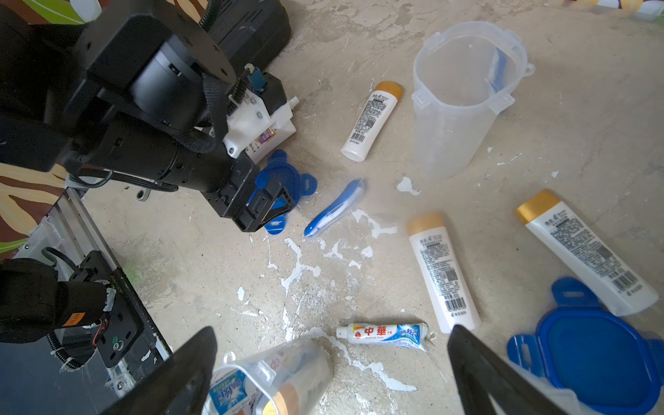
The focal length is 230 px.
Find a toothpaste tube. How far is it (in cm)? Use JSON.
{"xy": [404, 336], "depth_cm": 25.5}
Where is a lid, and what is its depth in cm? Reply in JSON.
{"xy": [589, 352], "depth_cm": 21.6}
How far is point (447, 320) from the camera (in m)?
0.240
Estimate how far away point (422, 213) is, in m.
0.299
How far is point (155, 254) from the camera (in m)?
0.405
